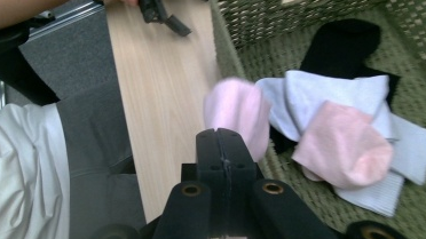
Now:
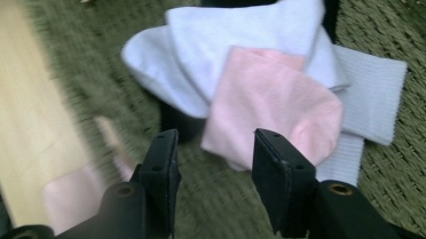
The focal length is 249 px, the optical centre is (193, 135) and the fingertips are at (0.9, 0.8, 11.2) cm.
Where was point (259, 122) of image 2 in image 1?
[337, 149]
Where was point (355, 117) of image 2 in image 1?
[400, 161]
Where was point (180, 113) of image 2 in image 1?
[280, 134]
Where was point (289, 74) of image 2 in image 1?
[361, 124]
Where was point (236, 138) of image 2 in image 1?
[318, 157]
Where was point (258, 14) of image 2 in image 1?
[342, 84]
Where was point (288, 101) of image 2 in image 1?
[358, 140]
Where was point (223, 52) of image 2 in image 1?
[318, 102]
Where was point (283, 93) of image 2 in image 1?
[356, 135]
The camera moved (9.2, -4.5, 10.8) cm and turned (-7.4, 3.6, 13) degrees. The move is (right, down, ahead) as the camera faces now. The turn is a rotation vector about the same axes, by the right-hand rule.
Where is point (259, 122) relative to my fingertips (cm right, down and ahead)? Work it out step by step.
Match in image 1: (337, 149)
Lens distortion: small
With the camera's turn undone = (337, 149) rotated by (7.4, -3.6, -13) degrees = (314, 87)
Parallax in x = 314 - 259 = 55 px
Pixels from centre = 314 - 193 = 121 px
Depth = (focal length * move right - pixels from centre * move ahead) / parallax = (249 * 9.2 - 121 * 10.8) / 55 = (2290.8 - 1306.8) / 55 = 984 / 55 = 17.9 cm
Right of the camera = (x - centre x) * depth / focal length = (259 - 193) * 17.9 / 249 = 4.7 cm
Down from the camera = (y - centre y) * depth / focal length = (122 - 135) * 17.9 / 249 = -0.9 cm
Offset = (right, down, depth) - fingertips = (4.7, -0.9, 17.9) - (0.9, 0.8, 11.2) = (3.8, -1.7, 6.7) cm
Between the fingers? no
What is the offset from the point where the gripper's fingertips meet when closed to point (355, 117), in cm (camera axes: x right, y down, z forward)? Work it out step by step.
Match in image 1: (400, 161)
Lens distortion: small
With the camera's turn undone = (400, 161) rotated by (7.4, -3.6, -13) degrees = (373, 85)
Parallax in y = 85 - 117 = -32 px
Pixels from centre = 85 - 135 = -50 px
Depth = (focal length * move down - pixels from centre * move ahead) / parallax = (249 * (-4.5) - (-50) * 10.8) / (-32) = (-1120.5 - (-540)) / (-32) = -580.5 / (-32) = 18.1 cm
Right of the camera = (x - centre x) * depth / focal length = (355 - 193) * 18.1 / 249 = 11.8 cm
Down from the camera = (y - centre y) * depth / focal length = (117 - 135) * 18.1 / 249 = -1.3 cm
Offset = (right, down, depth) - fingertips = (11.8, -1.3, 18.1) - (0.9, 0.8, 11.2) = (10.9, -2.1, 6.9) cm
Between the fingers? no
